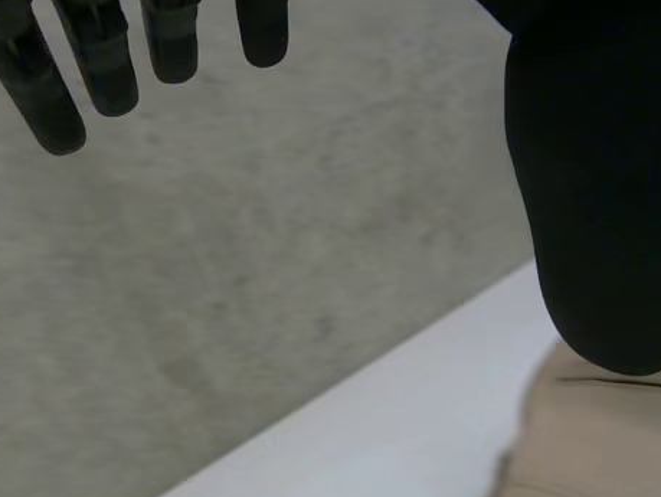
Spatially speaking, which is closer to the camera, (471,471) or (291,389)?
(471,471)

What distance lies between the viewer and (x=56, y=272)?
55.4cm

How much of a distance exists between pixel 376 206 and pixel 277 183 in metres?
0.146

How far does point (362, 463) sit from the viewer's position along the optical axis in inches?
18.20

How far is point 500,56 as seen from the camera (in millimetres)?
921

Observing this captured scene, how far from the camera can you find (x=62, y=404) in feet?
1.769

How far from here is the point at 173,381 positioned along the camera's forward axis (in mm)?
598

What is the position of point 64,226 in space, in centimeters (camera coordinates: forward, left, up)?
(56.4, 27.5, 2.3)

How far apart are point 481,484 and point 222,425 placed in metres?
0.335

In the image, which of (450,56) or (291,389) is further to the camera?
(450,56)

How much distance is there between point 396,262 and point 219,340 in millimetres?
268

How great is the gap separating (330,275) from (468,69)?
0.402 metres

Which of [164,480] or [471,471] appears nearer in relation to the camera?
[471,471]

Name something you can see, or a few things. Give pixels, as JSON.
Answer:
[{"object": "tan garment", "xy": [625, 490]}]

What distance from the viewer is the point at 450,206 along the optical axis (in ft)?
2.717

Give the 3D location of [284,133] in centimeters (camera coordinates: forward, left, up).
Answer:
(70.9, 5.8, 14.3)

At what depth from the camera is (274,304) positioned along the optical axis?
67.1 centimetres

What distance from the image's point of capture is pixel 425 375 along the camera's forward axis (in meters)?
0.598
